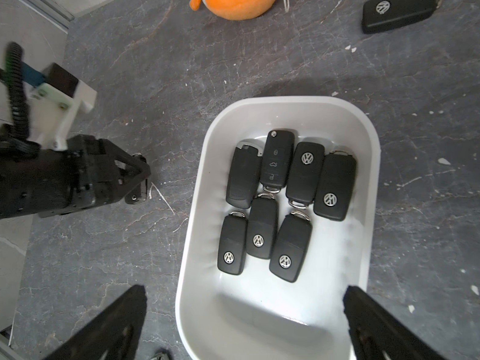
1. Relative to the gripper, how far over to the left or right is the black VW car key at x=280, y=142 (cm)? Count right as positive.
3.5
2. How big a vertical shift, in the tool frame, aims the gripper at the black VW car key at x=280, y=142 (cm)? Use signs: + is down.
-1.6
3. What's the approach distance from the fingertips to the black VW car key at x=280, y=142 (cm)?
16.7
